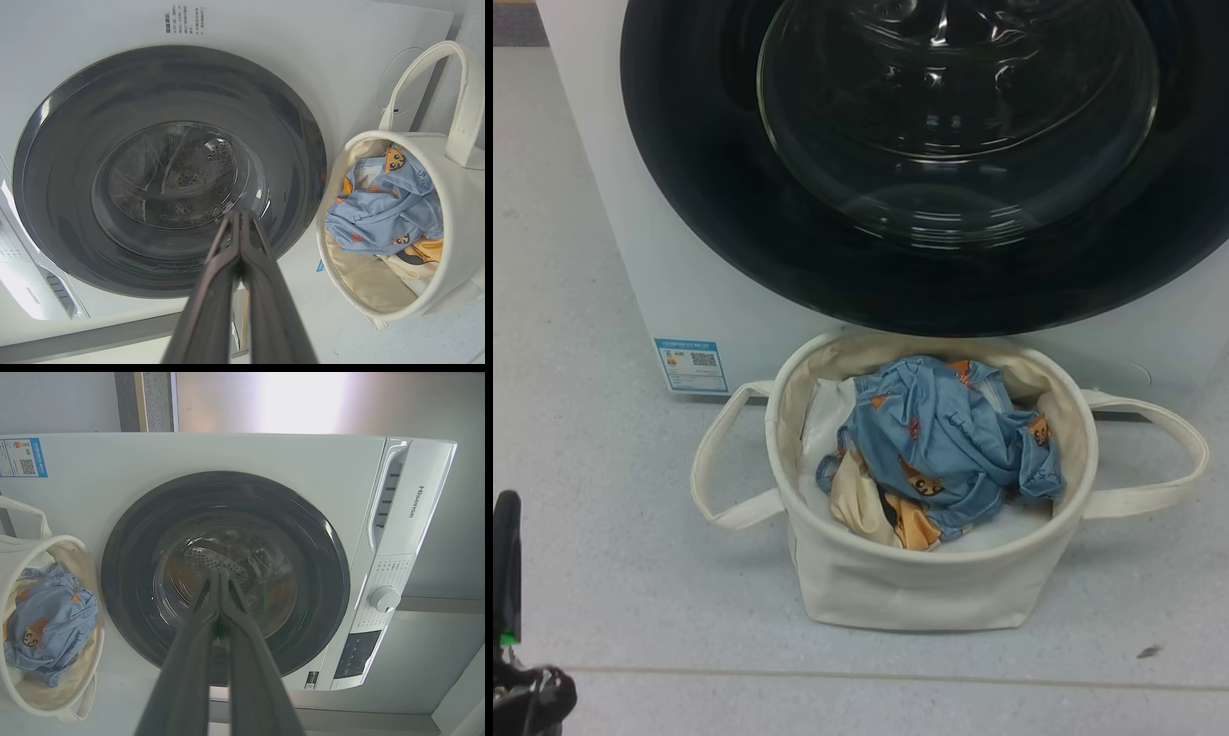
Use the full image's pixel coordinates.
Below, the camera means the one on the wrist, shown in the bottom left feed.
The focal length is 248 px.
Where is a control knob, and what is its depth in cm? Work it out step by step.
Location: (384, 598)
Endpoints: (376, 609), (393, 588)
Apparent span = √((393 - 376)² + (609 - 588)²) = 27 px
Actual span ≈ 5.2 cm
Distance from the camera = focal length × actual span / apparent span = 248 × 5.2 / 27 = 47.8 cm
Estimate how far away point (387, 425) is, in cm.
101.3
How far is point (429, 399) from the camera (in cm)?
95.5
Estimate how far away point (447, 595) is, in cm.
127.4
